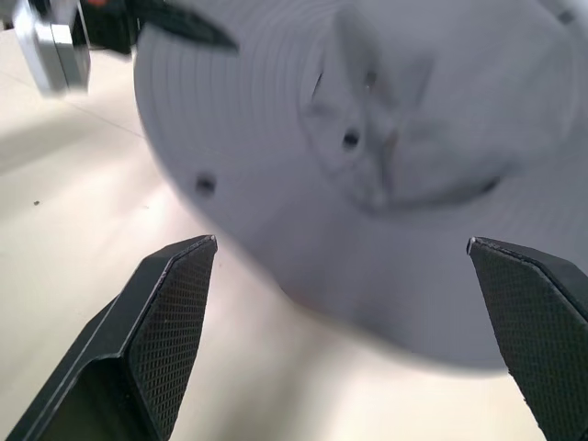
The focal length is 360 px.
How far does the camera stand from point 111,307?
67 mm

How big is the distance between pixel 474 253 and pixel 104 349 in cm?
9.3

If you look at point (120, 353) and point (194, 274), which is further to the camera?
point (194, 274)

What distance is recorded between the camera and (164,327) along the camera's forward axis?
0.07 metres

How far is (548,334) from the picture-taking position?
0.230ft

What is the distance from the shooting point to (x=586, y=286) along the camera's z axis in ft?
0.22

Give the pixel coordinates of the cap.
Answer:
[386,138]

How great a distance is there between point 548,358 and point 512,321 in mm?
13

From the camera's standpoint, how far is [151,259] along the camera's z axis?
0.08 m

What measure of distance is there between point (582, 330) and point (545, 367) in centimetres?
1.3

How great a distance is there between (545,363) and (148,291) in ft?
0.26

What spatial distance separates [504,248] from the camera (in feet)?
0.29

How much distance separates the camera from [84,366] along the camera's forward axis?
0.180 ft

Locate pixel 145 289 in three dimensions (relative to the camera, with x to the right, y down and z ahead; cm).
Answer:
(-2.8, 1.3, 7.0)

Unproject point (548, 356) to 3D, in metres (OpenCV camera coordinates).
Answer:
(0.051, 0.027, 0.070)

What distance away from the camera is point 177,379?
0.233 feet
